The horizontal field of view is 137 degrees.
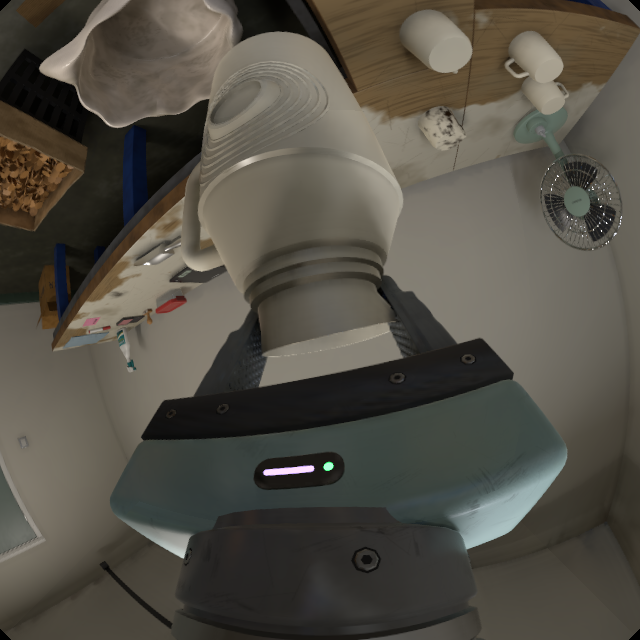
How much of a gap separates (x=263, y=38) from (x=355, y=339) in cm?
27.1

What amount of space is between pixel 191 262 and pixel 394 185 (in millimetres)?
161

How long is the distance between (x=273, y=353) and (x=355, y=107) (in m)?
0.17

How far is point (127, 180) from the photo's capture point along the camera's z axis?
74.8 centimetres

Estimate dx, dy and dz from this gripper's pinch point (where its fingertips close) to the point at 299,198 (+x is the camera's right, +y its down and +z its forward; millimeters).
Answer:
(-11, -44, -75)

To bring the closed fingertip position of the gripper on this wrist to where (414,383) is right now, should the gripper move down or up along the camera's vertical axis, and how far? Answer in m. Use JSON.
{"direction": "down", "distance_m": 0.026}

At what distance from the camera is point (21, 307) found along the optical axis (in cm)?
127.5

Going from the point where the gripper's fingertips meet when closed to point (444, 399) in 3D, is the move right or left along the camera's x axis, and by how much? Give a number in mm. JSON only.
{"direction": "right", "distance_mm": 27}

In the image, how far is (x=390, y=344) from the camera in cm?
92.9

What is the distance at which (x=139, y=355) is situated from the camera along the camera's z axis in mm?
1510

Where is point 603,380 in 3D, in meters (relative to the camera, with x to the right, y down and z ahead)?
(1.118, 0.239, 0.609)

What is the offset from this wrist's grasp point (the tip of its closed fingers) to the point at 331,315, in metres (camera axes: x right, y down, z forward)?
(0.003, 0.008, -0.067)

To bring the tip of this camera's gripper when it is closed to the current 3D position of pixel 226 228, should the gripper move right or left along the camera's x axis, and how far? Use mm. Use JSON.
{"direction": "left", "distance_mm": 50}

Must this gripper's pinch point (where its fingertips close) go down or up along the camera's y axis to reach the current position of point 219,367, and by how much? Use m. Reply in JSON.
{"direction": "down", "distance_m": 0.032}

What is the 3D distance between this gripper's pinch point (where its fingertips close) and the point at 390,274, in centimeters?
77.6

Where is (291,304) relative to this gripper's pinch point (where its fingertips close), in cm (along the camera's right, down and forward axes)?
(-1.5, 0.3, -6.2)

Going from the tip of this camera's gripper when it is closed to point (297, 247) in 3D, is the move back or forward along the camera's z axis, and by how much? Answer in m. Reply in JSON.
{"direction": "back", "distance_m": 0.068}

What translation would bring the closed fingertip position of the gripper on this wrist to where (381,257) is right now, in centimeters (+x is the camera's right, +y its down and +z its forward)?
(3.3, -2.5, -4.0)

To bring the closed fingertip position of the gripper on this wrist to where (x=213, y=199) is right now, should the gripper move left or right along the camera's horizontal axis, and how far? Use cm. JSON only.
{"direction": "left", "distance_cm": 5.8}

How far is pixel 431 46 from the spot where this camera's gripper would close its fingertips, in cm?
36.8
